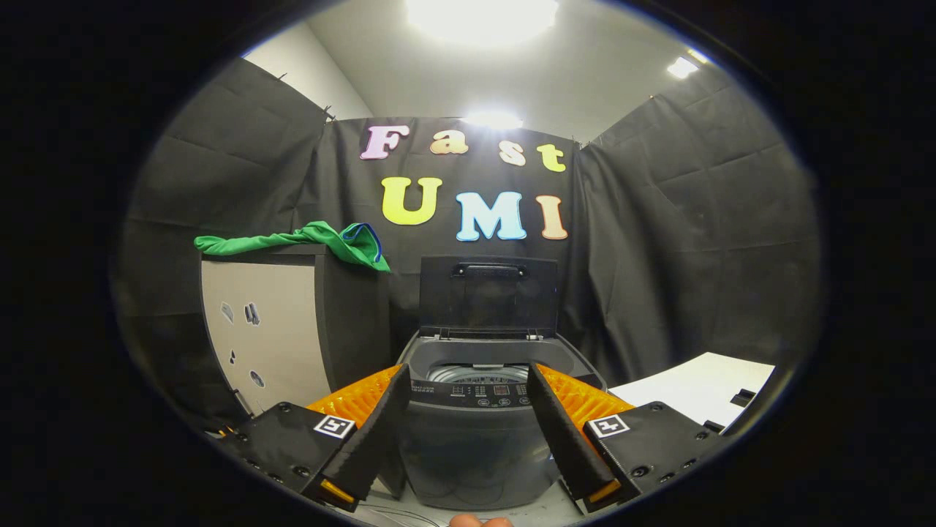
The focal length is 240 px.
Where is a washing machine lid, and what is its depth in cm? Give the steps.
Position in the image: (488, 295)
Edge pixels: (419, 296), (558, 298)
Apparent size = √((558 - 419)² + (298 - 296)²) = 139 px
Real size ≈ 34.1 cm
Distance = focal length × real size / apparent size = 240 × 34.1 / 139 = 58.9 cm
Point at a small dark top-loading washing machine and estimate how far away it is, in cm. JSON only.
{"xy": [466, 447], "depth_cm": 25.0}
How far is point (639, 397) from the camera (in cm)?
38.2
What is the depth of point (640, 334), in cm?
81.5
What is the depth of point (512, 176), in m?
1.231
